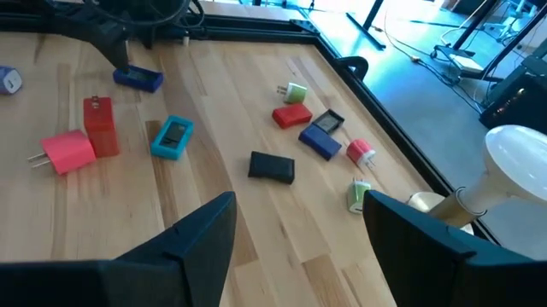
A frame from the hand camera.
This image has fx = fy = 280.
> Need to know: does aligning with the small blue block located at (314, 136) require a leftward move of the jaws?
no
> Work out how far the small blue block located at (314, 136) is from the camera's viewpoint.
roughly 0.437 m
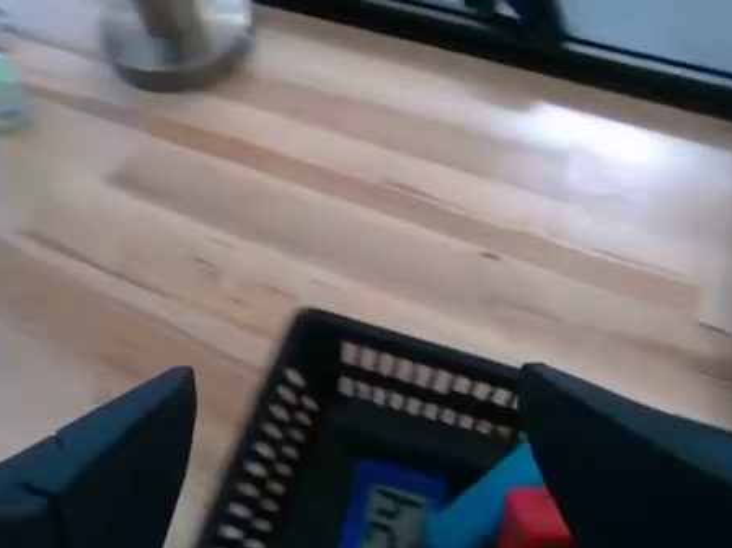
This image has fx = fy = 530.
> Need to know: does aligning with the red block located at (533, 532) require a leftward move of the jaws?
no
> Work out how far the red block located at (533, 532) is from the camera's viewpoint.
roughly 0.137 m
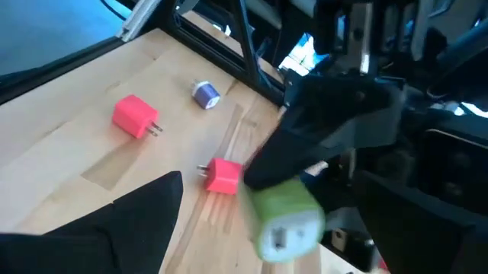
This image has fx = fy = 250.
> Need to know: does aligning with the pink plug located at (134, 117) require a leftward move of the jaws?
yes
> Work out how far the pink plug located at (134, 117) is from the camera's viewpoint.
roughly 0.281 m
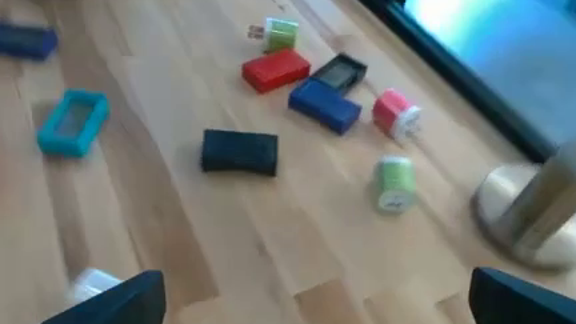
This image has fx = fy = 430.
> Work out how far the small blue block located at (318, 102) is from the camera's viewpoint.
roughly 0.402 m
